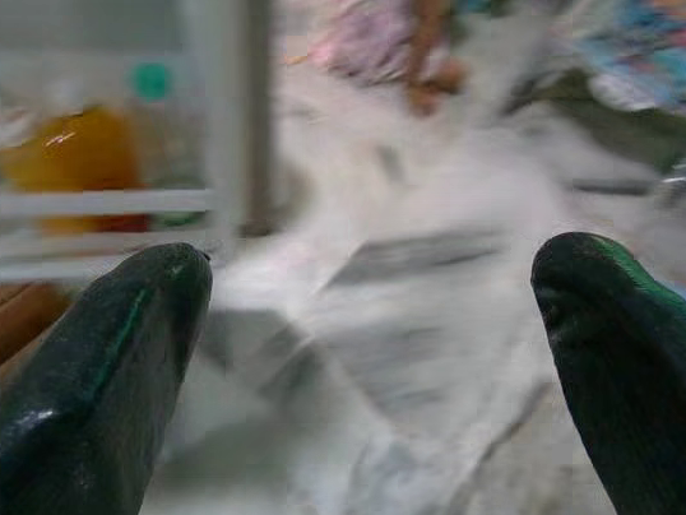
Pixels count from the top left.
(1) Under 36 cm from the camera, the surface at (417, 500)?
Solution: Nope.
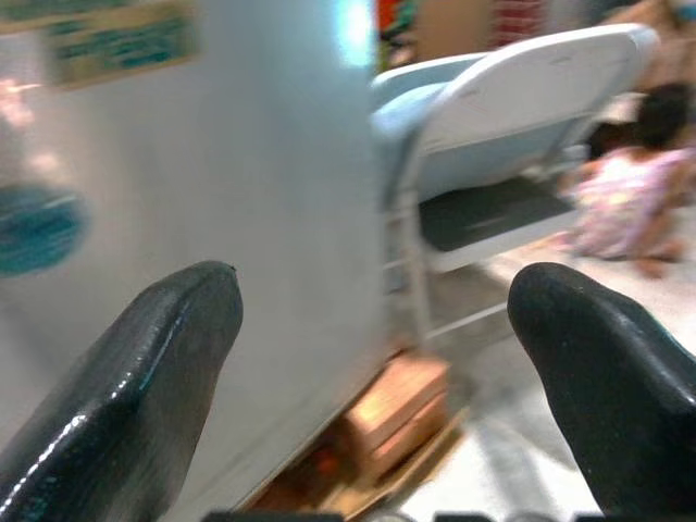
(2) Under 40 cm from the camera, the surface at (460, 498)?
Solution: Nope.
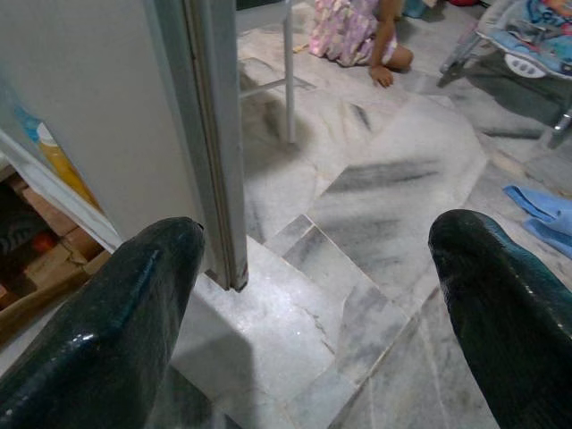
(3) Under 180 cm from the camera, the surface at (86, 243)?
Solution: Yep.
